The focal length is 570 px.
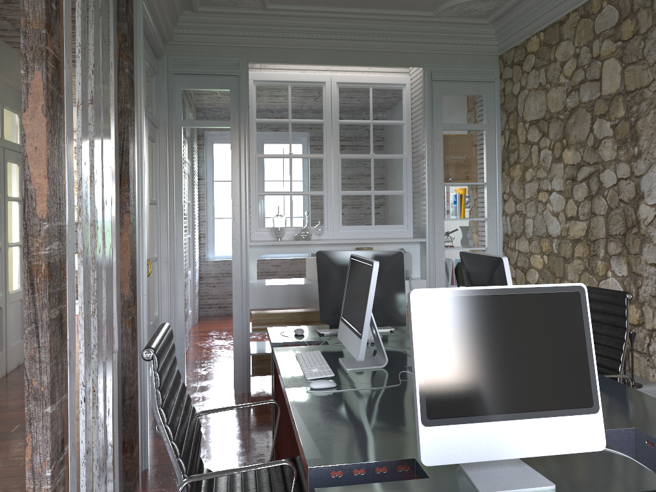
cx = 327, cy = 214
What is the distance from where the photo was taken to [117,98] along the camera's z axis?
9.43ft

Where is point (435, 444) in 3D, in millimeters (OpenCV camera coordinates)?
(258, 551, 1355)

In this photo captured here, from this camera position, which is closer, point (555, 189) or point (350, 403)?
point (350, 403)

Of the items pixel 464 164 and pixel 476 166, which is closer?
pixel 464 164

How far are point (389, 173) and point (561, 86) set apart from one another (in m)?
1.66

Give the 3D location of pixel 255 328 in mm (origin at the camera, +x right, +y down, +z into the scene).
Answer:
(-580, 923, 4567)

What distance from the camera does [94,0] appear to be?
2.37 meters

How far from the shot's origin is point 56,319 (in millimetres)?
1681

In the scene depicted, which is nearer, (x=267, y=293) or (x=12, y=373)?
(x=267, y=293)

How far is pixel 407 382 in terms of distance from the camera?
228 cm

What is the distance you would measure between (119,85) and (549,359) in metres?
2.39

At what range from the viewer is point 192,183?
7.49 meters

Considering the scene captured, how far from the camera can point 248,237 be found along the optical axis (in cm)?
457

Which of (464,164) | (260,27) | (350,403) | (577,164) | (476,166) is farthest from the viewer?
(476,166)

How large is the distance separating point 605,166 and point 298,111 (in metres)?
2.54

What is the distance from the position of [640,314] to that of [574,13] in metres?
2.02

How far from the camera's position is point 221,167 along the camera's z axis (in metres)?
8.39

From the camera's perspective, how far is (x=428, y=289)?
1422 millimetres

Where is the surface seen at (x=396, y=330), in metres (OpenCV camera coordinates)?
(0.40, 0.68, 3.31)

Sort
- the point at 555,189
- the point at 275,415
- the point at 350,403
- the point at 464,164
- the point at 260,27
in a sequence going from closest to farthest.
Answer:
the point at 350,403
the point at 275,415
the point at 555,189
the point at 260,27
the point at 464,164

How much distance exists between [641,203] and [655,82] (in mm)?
672

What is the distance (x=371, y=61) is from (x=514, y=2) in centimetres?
119

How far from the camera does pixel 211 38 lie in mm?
4455
